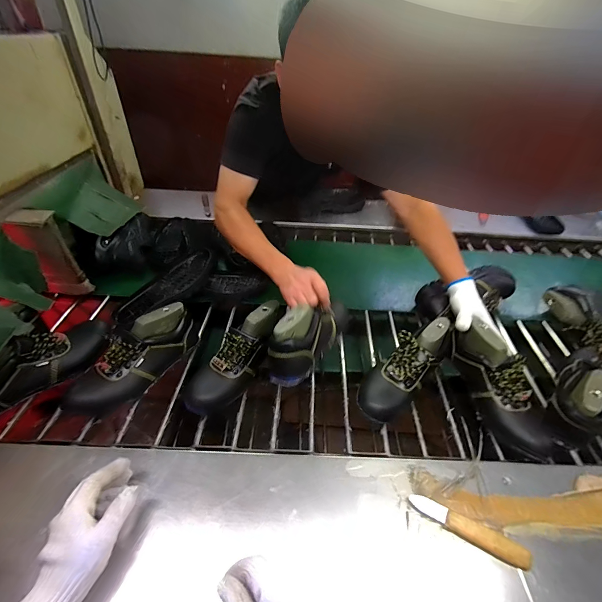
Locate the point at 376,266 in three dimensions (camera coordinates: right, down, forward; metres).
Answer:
(0.254, -0.117, 1.060)

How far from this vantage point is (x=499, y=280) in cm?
83.7

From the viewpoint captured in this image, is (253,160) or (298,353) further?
(253,160)

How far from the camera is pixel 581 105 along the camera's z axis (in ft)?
3.437

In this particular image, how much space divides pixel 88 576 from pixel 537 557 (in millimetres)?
588

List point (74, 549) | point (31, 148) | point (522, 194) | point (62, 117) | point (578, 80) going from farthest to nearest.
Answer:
point (522, 194), point (578, 80), point (62, 117), point (31, 148), point (74, 549)

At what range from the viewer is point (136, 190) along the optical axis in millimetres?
1224

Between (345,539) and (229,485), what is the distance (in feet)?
0.617

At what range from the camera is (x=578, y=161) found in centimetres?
111.9

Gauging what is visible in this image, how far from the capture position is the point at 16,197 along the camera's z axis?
28.50 inches

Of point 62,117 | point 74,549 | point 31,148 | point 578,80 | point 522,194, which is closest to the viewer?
point 74,549

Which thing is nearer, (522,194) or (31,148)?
(31,148)

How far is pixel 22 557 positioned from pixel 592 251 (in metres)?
1.721

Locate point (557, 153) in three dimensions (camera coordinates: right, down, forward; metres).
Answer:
(0.933, -0.534, 1.152)

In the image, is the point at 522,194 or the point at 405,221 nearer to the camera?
the point at 405,221

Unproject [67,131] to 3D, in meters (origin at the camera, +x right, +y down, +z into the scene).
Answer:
(-0.652, -0.474, 0.887)

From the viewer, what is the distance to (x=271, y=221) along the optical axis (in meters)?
1.137

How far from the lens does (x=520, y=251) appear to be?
1162mm

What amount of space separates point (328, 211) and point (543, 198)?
85.2cm

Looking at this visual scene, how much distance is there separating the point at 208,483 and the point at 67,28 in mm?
1143

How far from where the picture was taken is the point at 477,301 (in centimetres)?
71.5

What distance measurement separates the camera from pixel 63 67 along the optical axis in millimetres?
837

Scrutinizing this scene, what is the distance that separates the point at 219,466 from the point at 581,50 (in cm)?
151.3
